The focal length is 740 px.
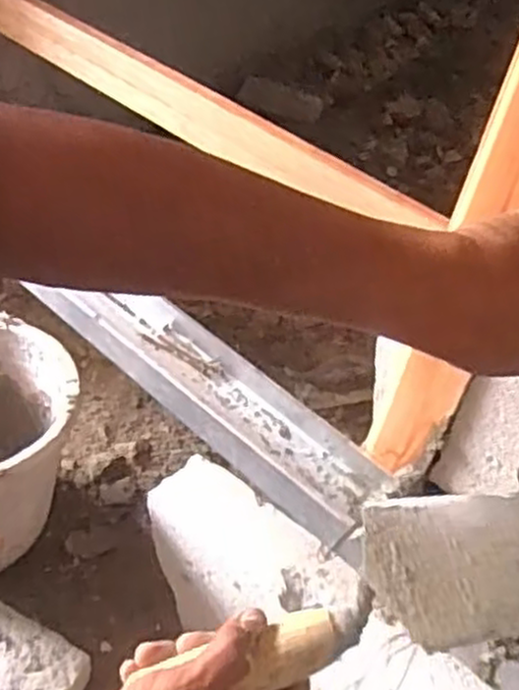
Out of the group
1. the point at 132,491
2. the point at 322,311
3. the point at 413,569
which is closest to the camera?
the point at 322,311

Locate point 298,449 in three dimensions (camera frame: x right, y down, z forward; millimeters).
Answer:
(31, 79, 640)

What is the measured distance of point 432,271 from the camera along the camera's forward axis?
340 millimetres

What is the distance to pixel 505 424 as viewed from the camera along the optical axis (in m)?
0.512

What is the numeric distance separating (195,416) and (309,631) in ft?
0.704

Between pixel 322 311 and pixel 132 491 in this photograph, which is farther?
pixel 132 491

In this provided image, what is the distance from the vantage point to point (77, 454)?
94.7cm

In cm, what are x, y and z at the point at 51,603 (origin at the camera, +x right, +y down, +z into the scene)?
(-22.2, 26.2, 84.2)

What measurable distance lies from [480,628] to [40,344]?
1.898 feet

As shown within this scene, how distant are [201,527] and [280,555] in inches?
3.13

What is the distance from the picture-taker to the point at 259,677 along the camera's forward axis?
445 mm

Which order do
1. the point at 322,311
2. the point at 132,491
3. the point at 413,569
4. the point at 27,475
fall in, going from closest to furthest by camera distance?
the point at 322,311, the point at 413,569, the point at 27,475, the point at 132,491

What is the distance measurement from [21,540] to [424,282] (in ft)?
2.036

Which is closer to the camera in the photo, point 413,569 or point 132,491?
point 413,569

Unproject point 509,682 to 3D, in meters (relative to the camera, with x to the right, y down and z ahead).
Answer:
(0.155, 0.203, 0.522)

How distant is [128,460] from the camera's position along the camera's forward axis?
94.7 cm

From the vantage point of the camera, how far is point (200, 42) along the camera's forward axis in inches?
61.16

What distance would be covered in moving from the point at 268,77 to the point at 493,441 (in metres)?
1.269

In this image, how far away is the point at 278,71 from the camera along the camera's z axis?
1637mm

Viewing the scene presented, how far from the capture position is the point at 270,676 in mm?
447

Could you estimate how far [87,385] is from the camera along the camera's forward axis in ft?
3.357

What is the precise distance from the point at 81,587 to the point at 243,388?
0.334 metres
